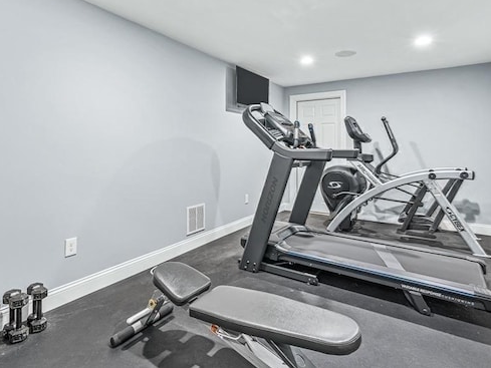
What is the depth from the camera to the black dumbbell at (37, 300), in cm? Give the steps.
Opposite edges: (37, 282), (37, 332)
True span parallel to the image plane: about 30.3 cm
Span in pixels = 332 - 282 = 50 px
Focal length: about 300 px
Distance from the camera = focal length * true span / span in pixels = 300 * 30.3 / 50 = 181.8 cm
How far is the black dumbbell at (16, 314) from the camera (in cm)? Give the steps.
Opposite edges: (17, 292), (16, 343)
True span parallel to the image plane: about 29.1 cm
Span in pixels = sqrt((17 - 16)^2 + (343 - 292)^2) = 51 px
Distance from the camera = focal length * true span / span in pixels = 300 * 29.1 / 51 = 171.2 cm
